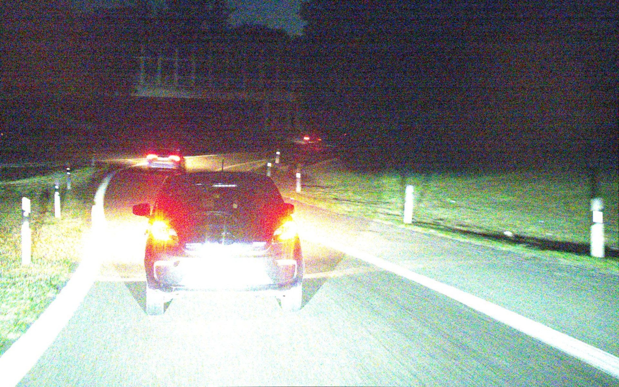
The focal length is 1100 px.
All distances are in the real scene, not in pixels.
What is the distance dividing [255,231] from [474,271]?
22.1 feet

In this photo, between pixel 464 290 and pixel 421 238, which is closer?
pixel 464 290

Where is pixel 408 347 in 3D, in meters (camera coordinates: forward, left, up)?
(9.40, -0.86, -1.33)

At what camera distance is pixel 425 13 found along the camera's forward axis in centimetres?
4899

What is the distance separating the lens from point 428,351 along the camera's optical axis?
9.25m

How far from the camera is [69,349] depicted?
30.8 feet

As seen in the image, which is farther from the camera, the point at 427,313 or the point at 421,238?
the point at 421,238

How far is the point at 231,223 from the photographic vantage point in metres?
10.2

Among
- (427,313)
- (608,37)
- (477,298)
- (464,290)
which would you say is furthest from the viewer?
(608,37)

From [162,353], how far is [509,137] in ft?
152

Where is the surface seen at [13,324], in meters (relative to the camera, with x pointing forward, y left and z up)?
(10.48, 2.79, -1.27)

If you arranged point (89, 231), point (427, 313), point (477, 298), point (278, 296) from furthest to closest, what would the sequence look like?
point (89, 231), point (477, 298), point (427, 313), point (278, 296)

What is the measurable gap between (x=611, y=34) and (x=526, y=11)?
146 inches

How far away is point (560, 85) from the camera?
1821 inches

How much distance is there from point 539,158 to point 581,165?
2.86 metres

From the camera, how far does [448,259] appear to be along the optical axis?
18150 mm

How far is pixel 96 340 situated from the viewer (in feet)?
32.1

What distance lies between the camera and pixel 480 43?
4717 cm

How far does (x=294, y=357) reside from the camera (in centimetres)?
890

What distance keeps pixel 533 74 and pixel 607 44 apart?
11.1ft

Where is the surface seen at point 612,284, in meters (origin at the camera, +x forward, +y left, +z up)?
(14.48, -4.00, -1.24)

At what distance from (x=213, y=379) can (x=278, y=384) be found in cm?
56

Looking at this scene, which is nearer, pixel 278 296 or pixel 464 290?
pixel 278 296
